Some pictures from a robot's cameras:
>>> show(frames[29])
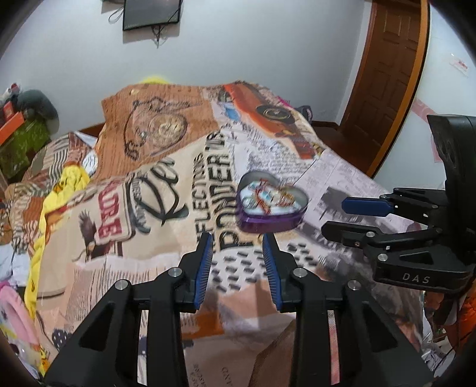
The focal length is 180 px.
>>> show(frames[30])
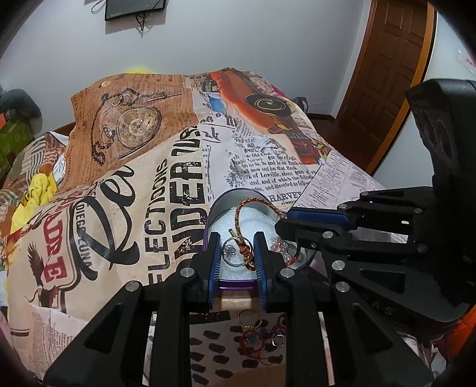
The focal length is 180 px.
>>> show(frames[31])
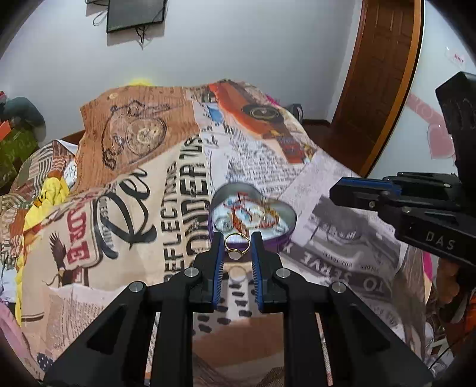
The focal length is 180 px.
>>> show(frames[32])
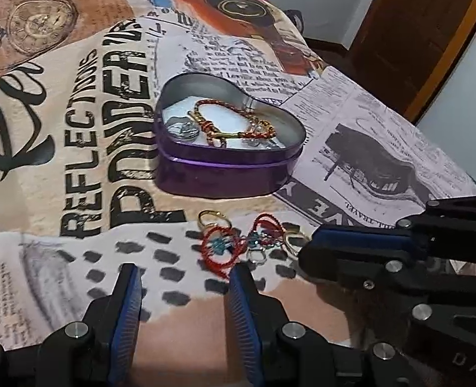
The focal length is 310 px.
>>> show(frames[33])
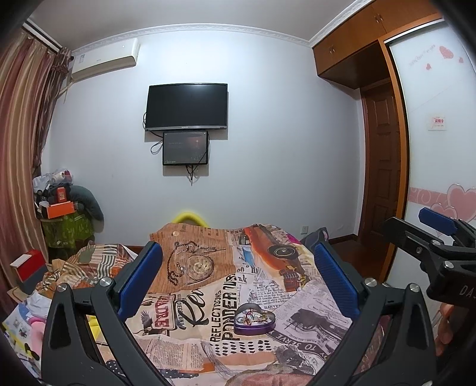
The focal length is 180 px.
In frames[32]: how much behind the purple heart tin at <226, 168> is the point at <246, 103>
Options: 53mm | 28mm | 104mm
53mm
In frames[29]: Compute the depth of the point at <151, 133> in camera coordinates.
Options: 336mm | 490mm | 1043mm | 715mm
490mm
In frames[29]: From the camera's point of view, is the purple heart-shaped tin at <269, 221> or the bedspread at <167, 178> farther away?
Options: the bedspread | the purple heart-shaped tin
the bedspread
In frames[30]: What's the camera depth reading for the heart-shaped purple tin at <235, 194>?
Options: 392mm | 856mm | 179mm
179mm
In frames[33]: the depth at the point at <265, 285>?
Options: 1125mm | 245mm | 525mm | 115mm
525mm
